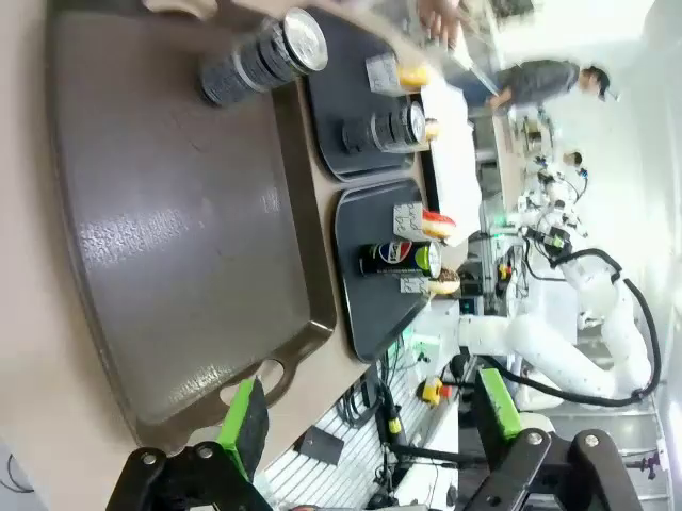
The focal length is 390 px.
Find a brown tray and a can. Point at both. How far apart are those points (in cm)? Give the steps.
Brown tray: at (203, 270), depth ~ 33.3 cm
Can: at (408, 258), depth ~ 52.3 cm
Difference in the image plane ~ 21.7 cm
Depth difference = 52.3 - 33.3 = 19.0 cm
Straight-line distance = sqrt(difference in the image plane**2 + depth difference**2) = sqrt(21.7**2 + 19.0**2) = 28.8 cm
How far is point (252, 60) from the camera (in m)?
0.274
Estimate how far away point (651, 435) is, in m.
2.619
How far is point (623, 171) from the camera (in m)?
3.206
